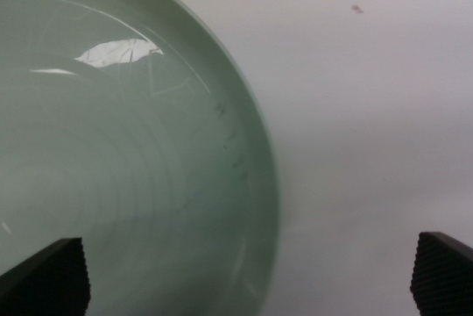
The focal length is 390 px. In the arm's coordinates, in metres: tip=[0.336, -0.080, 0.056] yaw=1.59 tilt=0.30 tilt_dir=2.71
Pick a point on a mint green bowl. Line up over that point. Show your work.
Mint green bowl: at (89, 158)
Going straight down, the gripper lands at: (235, 227)
Error right in the image ≈ -0.058 m
Error up in the image ≈ 0.029 m
Image right, in the arm's axes = (cos(yaw), sin(yaw)) = (cos(1.59), sin(1.59)) = (-0.019, 1.000)
Image up, in the arm's axes = (-sin(yaw), cos(yaw)) = (-1.000, -0.019)
Move = error right × image right + error up × image up = -0.058 × (-0.019, 1.000) + 0.029 × (-1.000, -0.019) = (-0.028, -0.059) m
New position = tip + move = (0.336, -0.080) + (-0.028, -0.059) = (0.308, -0.139) m
Length of the move = √((-0.028)² + (-0.059)²) = 0.065 m
Lined up before moving (within 0.02 m)? 0.065 ≥ 0.02, so no
